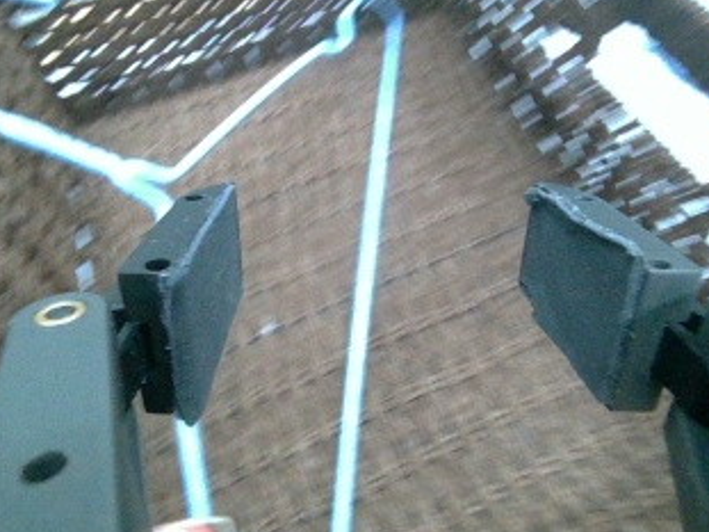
**distance camera point <406, 220>
[A] 440 millimetres
[B] 255 millimetres
[C] 148 millimetres**
[B] 255 millimetres

**Quick one: point <140, 293> nearer the lens than point <447, 55>?
[A] Yes
[B] No**
[A] Yes

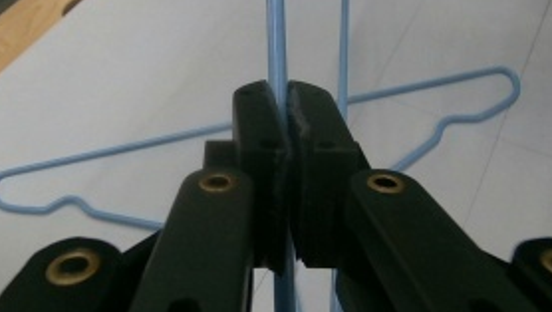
**distance camera point <487, 50>
[A] 559 millimetres
[B] 345 millimetres**
[B] 345 millimetres

**Quick one: point <8, 92> nearer the lens than point <145, 225>?
[A] Yes
[B] No**
[B] No

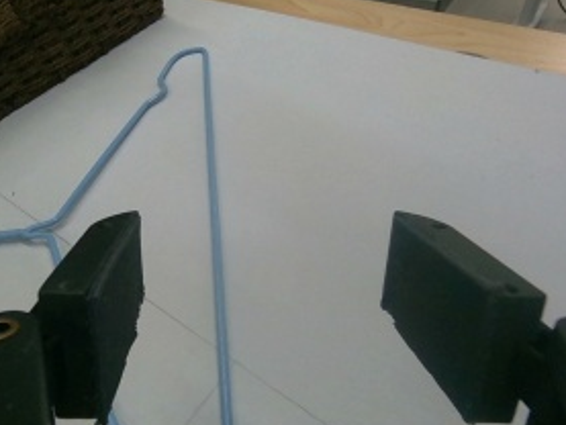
**distance camera point <174, 332>
[A] 53 millimetres
[B] 26 millimetres
[C] 106 millimetres
[D] 215 millimetres**
[D] 215 millimetres

**Quick one: point <295, 334> nearer the lens than point <266, 107>?
[A] Yes
[B] No**
[A] Yes

